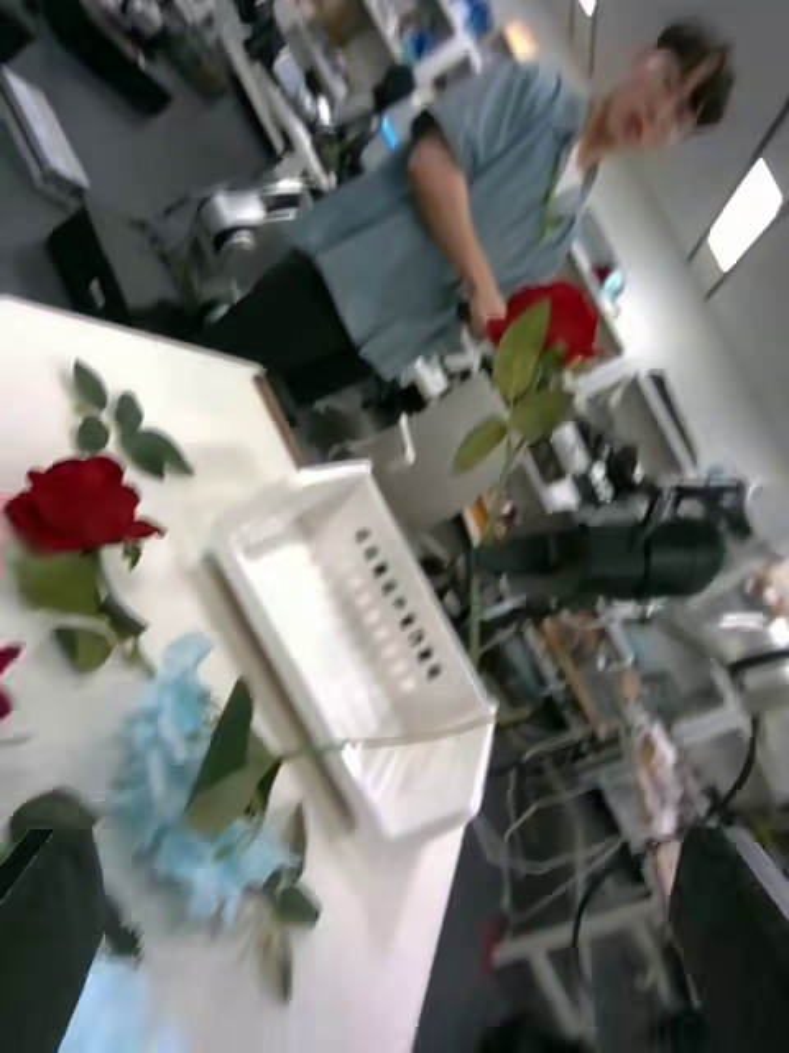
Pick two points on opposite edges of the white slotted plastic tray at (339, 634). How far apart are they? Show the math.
Actual span ≈ 35.4 cm
Opposite edges: (278, 488), (451, 820)
Apparent span = √((451 − 278)² + (820 − 488)²) = 374 px
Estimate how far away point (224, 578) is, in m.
0.635
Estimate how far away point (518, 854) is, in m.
3.136
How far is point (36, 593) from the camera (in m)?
0.411
